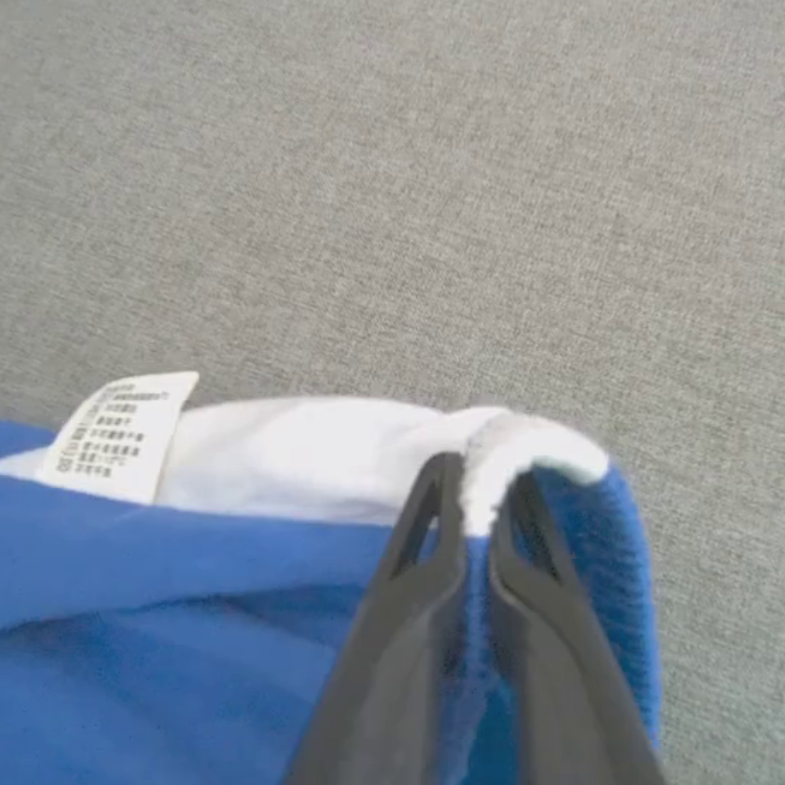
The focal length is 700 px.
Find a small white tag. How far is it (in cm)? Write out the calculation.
Position in the image: (122, 436)
Edge pixels: (91, 494), (134, 376)
Span in pixels = √((134 - 91)² + (494 - 376)²) = 126 px
Real span ≈ 2.5 cm
Distance from the camera = focal length × real span / span in pixels = 700 × 2.5 / 126 = 13.9 cm
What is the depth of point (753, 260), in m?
0.177
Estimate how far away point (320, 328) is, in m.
0.175
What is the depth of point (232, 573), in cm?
12.3
